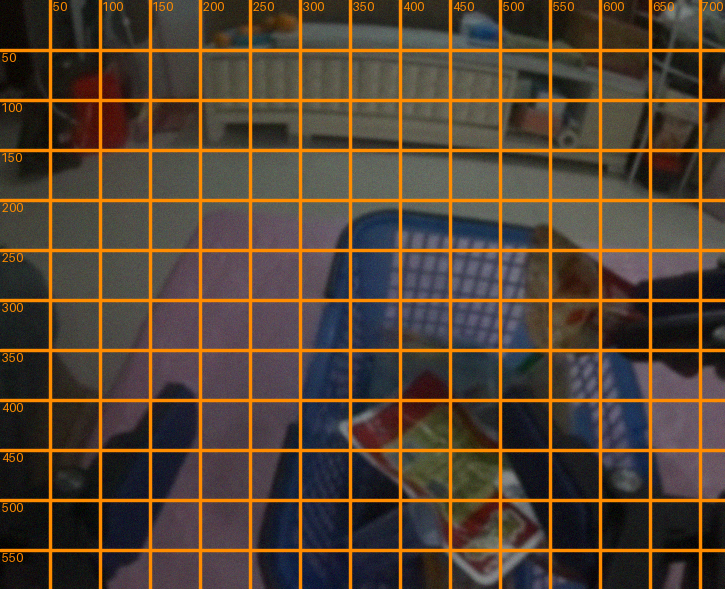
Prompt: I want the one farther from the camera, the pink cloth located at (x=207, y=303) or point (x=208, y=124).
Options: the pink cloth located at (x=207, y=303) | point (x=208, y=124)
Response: point (x=208, y=124)

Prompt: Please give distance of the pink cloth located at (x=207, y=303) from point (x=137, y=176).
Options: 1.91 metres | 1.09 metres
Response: 1.09 metres

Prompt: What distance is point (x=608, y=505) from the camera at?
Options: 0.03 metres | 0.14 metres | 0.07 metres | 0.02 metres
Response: 0.07 metres

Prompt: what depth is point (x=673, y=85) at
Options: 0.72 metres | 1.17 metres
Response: 1.17 metres

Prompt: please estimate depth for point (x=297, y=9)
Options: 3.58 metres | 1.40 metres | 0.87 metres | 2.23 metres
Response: 1.40 metres

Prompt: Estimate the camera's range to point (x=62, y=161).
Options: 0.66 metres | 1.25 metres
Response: 1.25 metres

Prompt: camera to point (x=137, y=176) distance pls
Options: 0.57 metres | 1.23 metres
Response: 1.23 metres

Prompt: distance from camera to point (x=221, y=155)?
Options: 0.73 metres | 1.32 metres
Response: 1.32 metres

